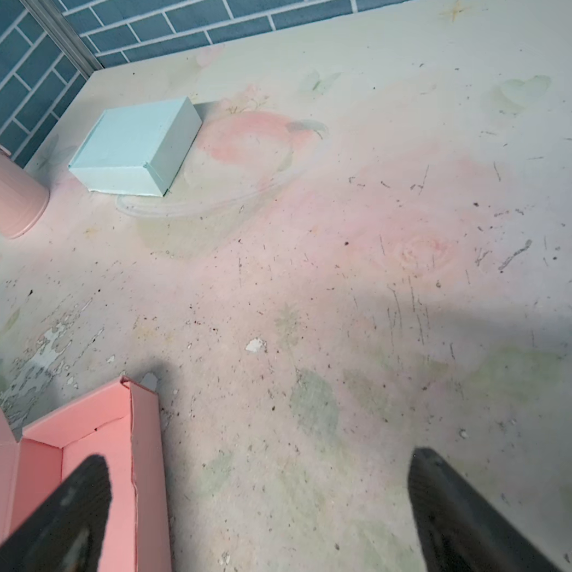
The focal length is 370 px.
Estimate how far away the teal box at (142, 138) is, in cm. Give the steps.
True span: about 13.6 cm
Opposite edges: (107, 193), (168, 99)
Span in the image = sqrt((168 - 107)^2 + (193 - 99)^2) = 112 px
Depth = focal length * true span / span in the image = 370 * 13.6 / 112 = 44.9 cm
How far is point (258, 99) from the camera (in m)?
0.453
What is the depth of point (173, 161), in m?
0.440
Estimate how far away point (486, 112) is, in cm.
30.6
